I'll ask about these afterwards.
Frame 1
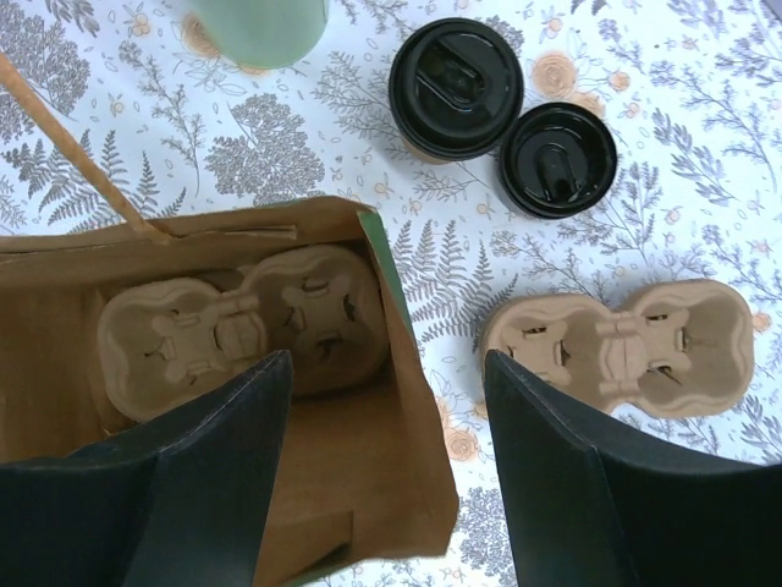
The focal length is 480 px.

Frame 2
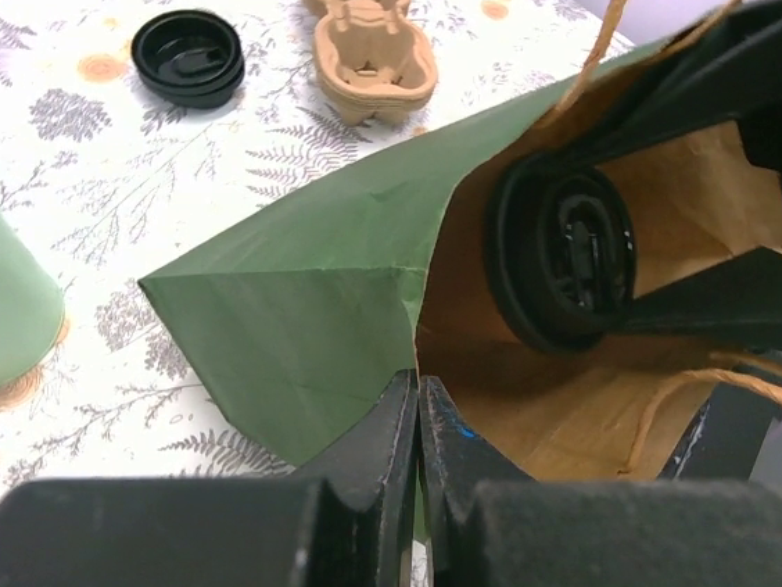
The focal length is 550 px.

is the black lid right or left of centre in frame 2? left
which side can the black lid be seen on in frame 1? right
